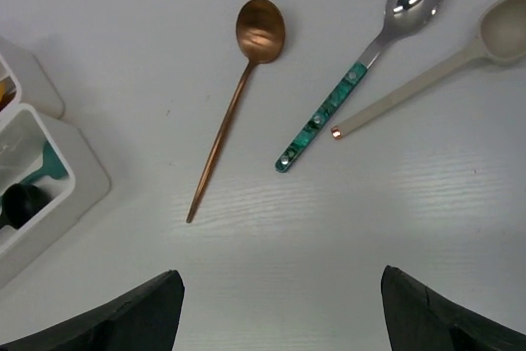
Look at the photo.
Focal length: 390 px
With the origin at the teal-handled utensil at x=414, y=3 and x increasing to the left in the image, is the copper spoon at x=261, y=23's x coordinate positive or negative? Positive.
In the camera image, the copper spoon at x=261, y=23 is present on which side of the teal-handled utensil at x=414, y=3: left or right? Left.
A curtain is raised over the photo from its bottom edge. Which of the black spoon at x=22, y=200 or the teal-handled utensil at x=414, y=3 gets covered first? The black spoon.
